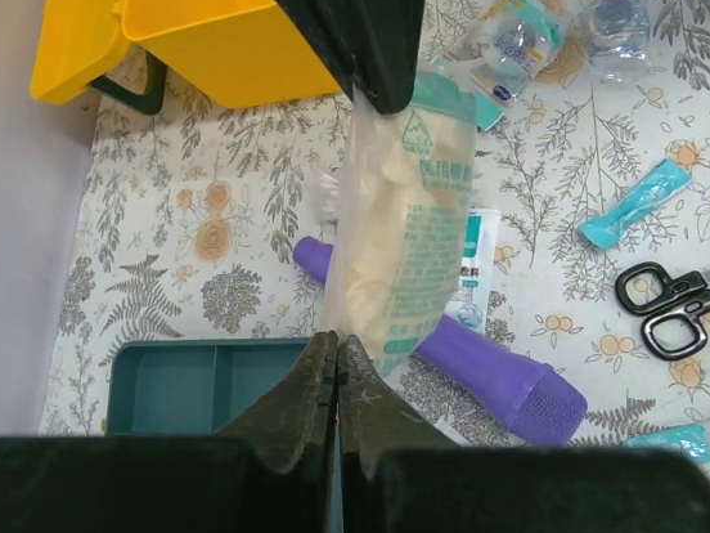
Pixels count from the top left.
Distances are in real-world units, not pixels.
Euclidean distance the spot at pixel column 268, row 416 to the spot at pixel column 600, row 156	14.2 inches
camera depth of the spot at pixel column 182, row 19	18.8 inches
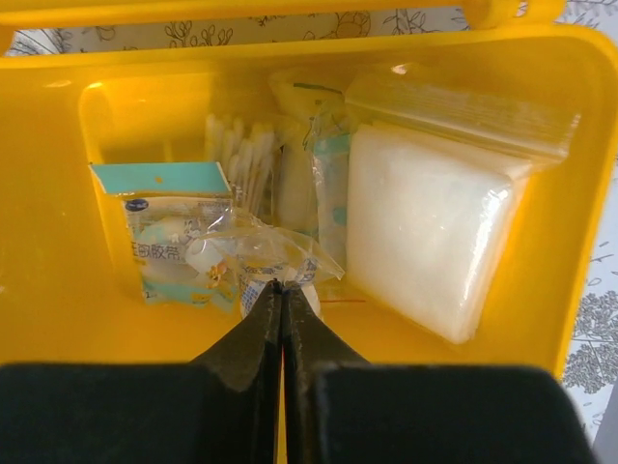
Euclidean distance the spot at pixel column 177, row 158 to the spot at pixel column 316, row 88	3.5 inches
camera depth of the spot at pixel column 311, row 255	9.0 inches
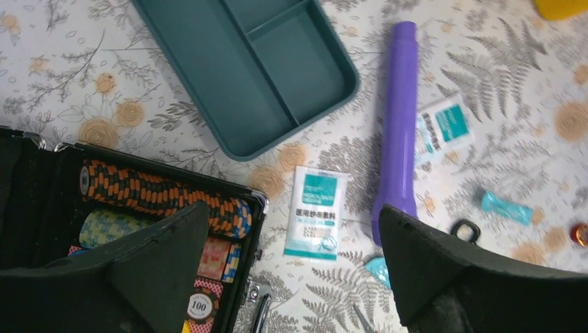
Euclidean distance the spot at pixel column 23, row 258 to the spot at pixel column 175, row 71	8.8 inches
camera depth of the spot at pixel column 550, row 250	14.1 inches
